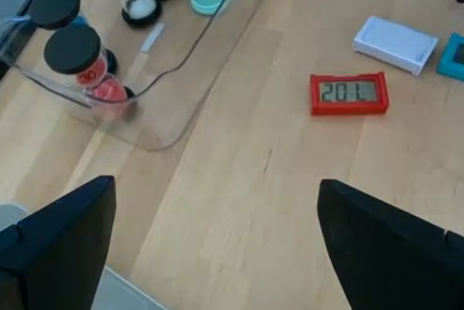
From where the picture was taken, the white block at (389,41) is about 36 cm away.
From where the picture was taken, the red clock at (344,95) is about 35 cm away.
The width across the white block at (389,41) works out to 4 cm.
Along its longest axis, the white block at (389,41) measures 6 cm.
